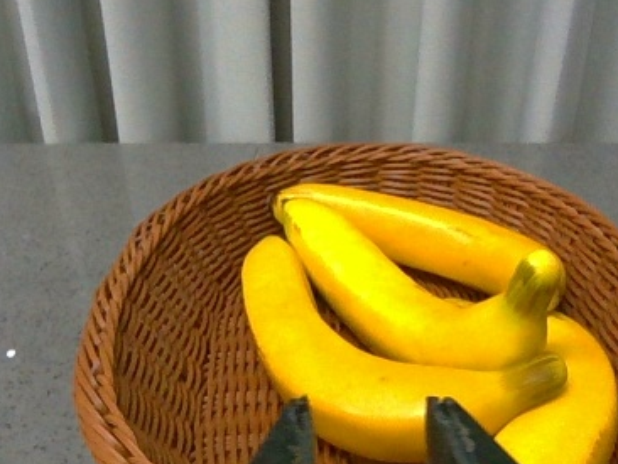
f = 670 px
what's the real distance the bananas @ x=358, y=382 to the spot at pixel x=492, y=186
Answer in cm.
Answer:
20.0 cm
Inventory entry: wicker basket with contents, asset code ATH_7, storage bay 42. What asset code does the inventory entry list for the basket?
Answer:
The asset code listed for the basket is ATH_7.
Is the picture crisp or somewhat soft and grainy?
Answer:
Somewhat soft and grainy
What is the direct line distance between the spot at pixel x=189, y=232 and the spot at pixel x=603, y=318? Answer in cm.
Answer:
22.4 cm
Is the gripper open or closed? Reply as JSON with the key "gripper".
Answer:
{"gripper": "open"}
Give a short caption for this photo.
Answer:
Fruit in a wicker basket
